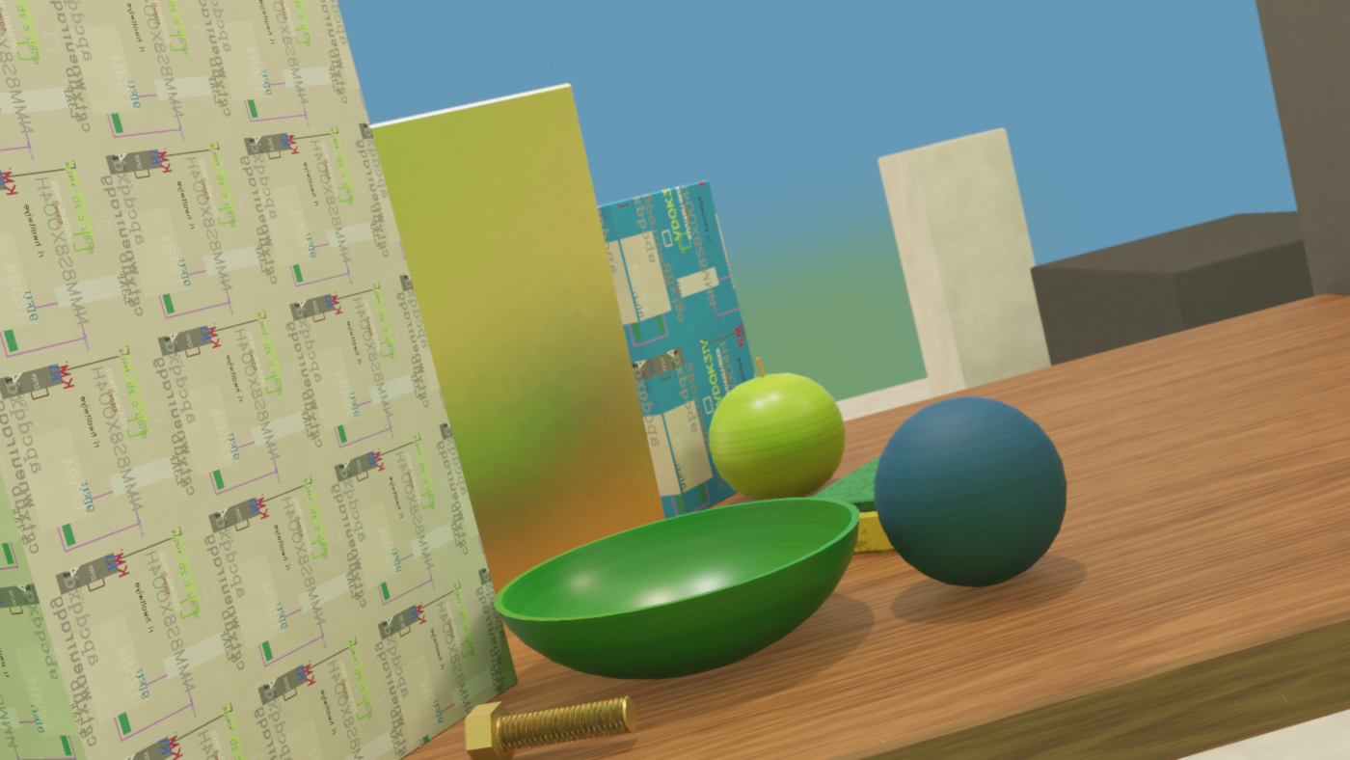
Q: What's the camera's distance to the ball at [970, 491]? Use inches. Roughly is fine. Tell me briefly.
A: Approximately 22 inches.
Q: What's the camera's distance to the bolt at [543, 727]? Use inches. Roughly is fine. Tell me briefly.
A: Approximately 20 inches.
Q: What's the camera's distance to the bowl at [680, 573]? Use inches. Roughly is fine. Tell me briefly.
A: Approximately 26 inches.
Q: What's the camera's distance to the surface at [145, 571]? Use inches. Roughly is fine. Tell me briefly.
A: Approximately 19 inches.
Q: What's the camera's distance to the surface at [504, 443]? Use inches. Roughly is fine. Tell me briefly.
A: Approximately 28 inches.
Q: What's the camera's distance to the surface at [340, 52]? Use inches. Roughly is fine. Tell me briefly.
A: Approximately 23 inches.
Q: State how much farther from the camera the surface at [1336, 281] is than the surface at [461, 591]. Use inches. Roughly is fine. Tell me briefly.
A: Looks like 18 inches.
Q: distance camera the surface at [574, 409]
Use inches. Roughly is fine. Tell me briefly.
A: Maybe 29 inches.
